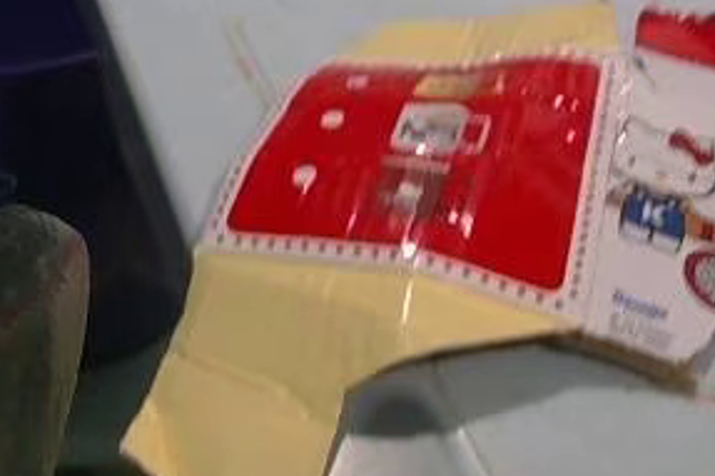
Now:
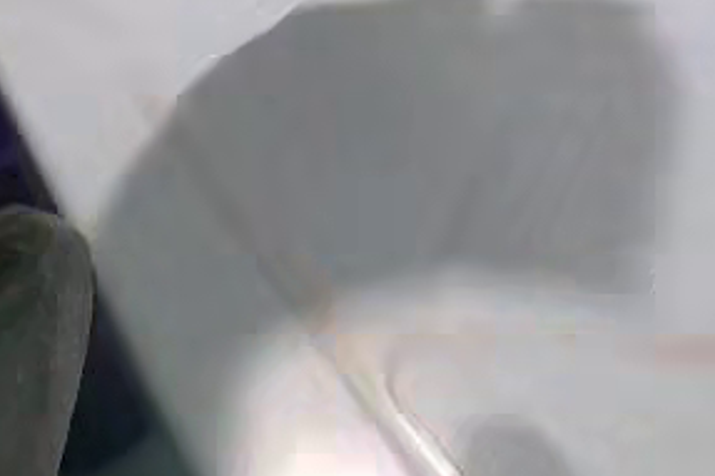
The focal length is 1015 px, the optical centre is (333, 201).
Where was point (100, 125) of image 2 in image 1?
[195, 70]
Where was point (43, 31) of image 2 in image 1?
out of view
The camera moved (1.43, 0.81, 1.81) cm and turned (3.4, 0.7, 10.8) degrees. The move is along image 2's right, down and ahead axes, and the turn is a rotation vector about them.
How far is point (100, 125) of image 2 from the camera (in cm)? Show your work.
Match in image 1: (195, 70)
Lens distortion: small
Corrected for the turn = (195, 70) rotated by (-3.4, -0.7, -10.8) degrees = (167, 159)
Shift in x = 167 - 100 = 67 px
Pixels from centre = 167 - 333 = -166 px
Depth = (focal length × move right - pixels from centre × move ahead) / shift = (1015 × 1.43 - (-166) × 1.81) / 67 = (1451.45 - (-300.46)) / 67 = 1751.91 / 67 = 26.1 cm
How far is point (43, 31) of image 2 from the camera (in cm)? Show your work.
Match in image 1: out of view, so can't triangulate
Depth ≈ 32.1 cm
